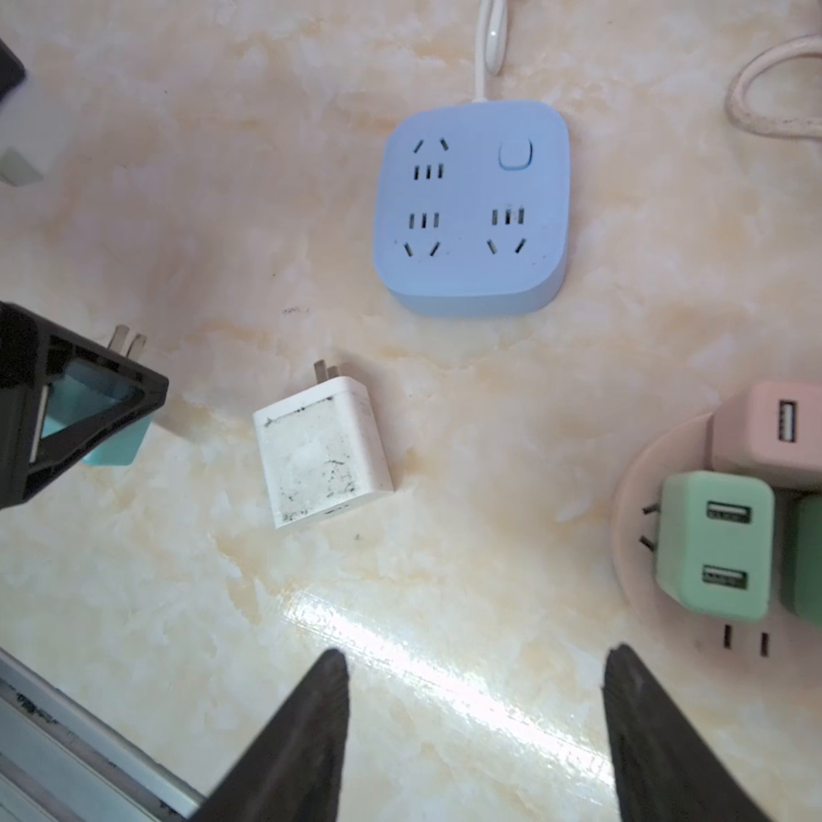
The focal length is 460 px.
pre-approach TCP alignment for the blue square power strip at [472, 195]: left 0.00 m / up 0.08 m
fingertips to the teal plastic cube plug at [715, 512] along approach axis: 0.06 m
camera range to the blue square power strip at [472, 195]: 0.23 m
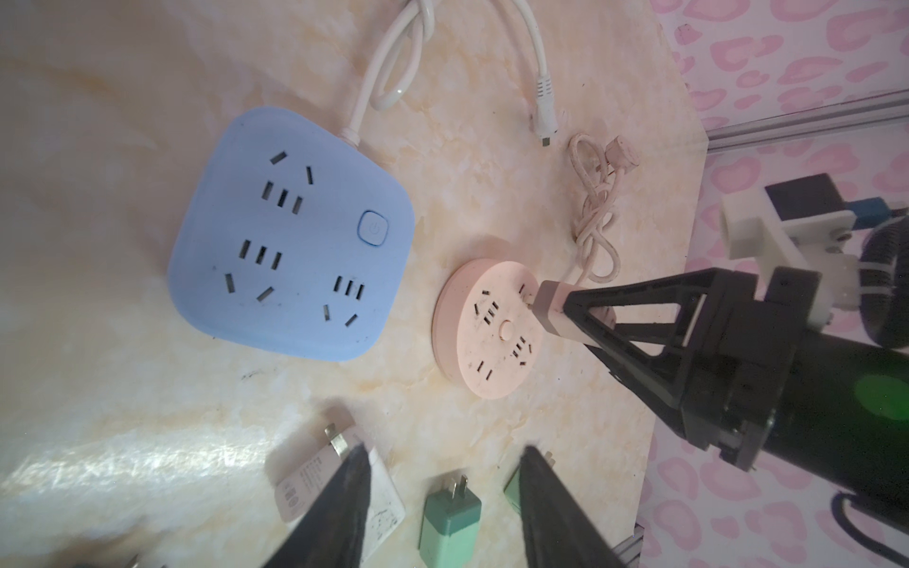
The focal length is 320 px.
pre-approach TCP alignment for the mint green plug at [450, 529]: right 0.00 m / down 0.16 m
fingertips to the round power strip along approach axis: 0.13 m
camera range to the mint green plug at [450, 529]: 0.23 m
